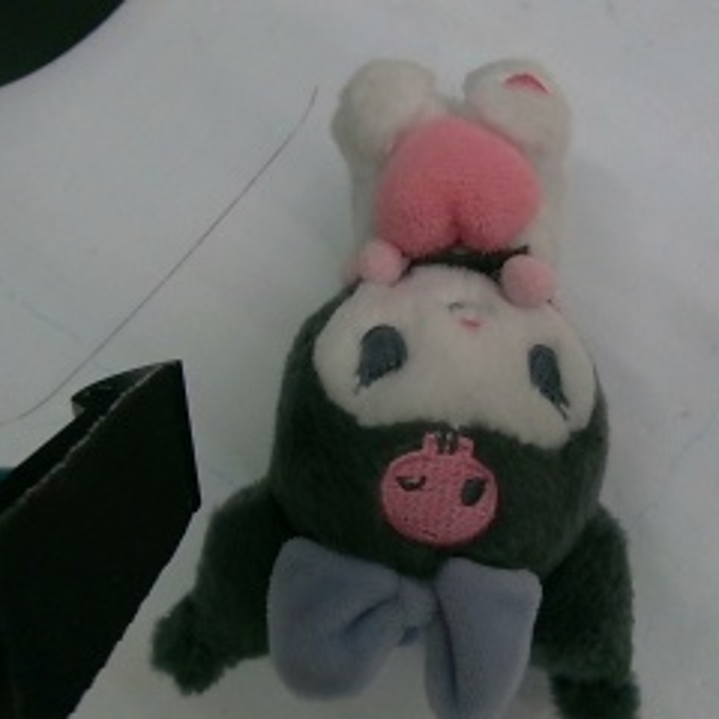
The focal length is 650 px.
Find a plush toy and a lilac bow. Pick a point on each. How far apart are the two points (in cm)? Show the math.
Plush toy: at (420, 531), depth ≈ 10.4 cm
Lilac bow: at (349, 609), depth ≈ 10.5 cm
Gap in the image plane ≈ 1.7 cm
Depth gap = 10.5 − 10.4 = 0.1 cm
Straight-line distance = √(gap in the image plane² + depth gap²) = √(1.7² + 0.1²) = 1.7 cm
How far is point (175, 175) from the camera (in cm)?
17.6
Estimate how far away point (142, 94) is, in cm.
18.3
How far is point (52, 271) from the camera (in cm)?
17.1
